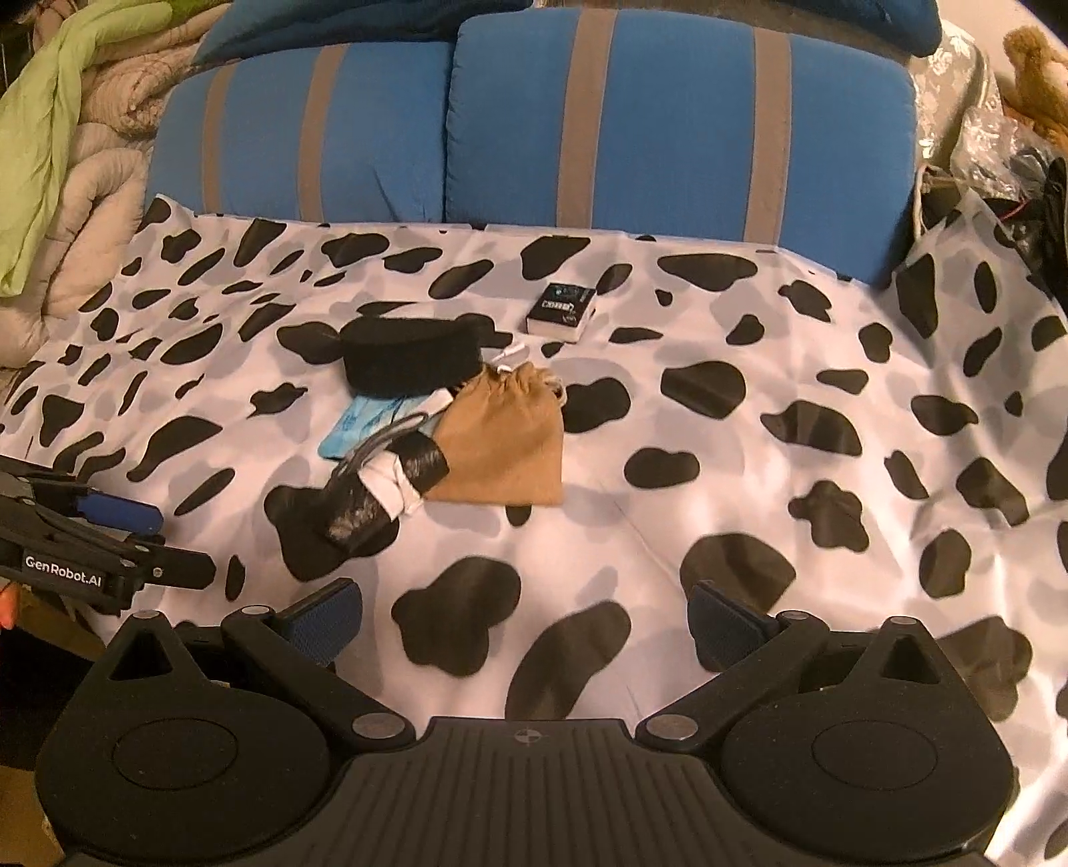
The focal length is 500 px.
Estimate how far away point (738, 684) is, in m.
0.07
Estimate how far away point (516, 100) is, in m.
0.48
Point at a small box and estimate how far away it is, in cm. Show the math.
Location: (561, 309)
Opposite edges: (532, 306), (589, 317)
Size in the image = √((589 − 532)² + (317 − 306)²) = 58 px
Real size ≈ 5.5 cm
Distance from the camera = focal length × real size ÷ size in the image = 500 × 5.5 ÷ 58 = 47.4 cm
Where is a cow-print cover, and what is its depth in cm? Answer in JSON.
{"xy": [768, 427], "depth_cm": 34.5}
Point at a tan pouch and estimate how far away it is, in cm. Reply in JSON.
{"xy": [511, 444], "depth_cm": 34.2}
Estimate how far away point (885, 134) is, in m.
0.36
